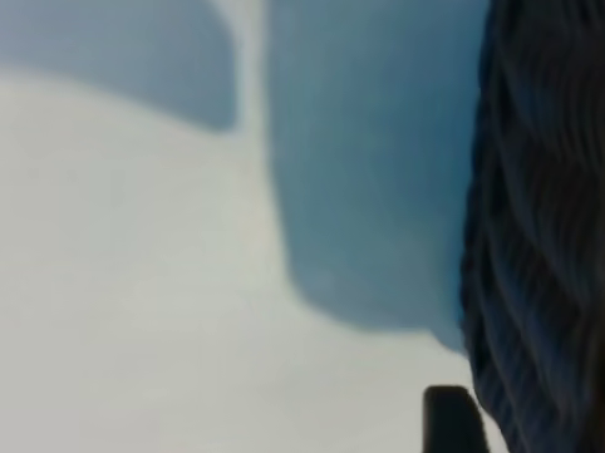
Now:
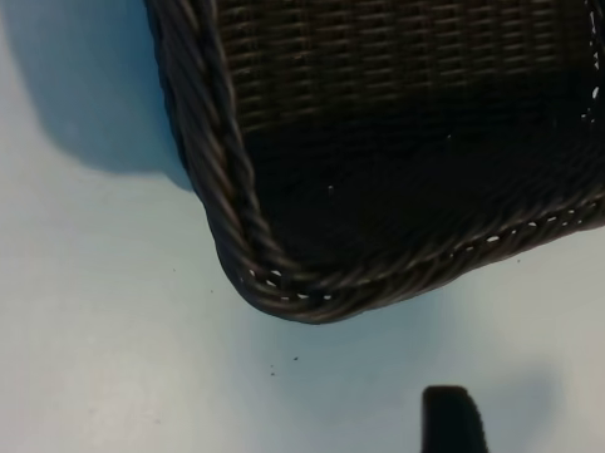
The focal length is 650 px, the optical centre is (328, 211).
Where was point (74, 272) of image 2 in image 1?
out of view
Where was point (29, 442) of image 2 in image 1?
out of view
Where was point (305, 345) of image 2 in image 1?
out of view
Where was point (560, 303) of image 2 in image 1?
out of view
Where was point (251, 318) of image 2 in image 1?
out of view
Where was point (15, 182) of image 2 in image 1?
out of view
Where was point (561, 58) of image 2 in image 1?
out of view
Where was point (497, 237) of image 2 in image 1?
out of view
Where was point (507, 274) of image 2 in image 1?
out of view
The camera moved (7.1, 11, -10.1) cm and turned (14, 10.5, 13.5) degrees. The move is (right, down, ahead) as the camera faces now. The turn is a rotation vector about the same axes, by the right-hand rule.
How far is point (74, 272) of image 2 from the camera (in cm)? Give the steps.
Match in image 1: out of view, so can't triangulate
Depth by eye ≈ 20.7 cm
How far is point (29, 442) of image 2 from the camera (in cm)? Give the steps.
Match in image 1: out of view, so can't triangulate
Depth by eye ≈ 20.7 cm
